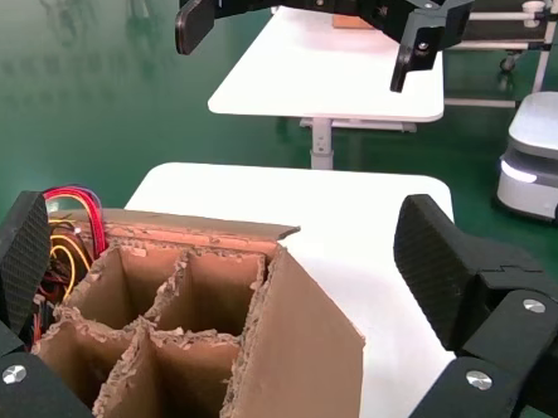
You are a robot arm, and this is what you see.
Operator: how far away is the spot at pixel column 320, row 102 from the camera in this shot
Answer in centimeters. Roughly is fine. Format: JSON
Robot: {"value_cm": 140}
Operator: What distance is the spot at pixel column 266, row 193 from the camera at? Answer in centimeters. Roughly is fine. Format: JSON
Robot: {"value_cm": 106}
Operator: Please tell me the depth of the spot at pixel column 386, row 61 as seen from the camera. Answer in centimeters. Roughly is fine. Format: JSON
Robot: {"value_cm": 160}
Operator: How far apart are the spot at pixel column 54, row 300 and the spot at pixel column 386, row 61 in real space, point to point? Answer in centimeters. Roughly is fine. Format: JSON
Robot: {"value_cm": 133}
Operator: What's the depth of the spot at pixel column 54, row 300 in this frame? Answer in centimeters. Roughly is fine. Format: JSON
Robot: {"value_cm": 48}
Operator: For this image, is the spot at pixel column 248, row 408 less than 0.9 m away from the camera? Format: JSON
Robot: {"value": true}
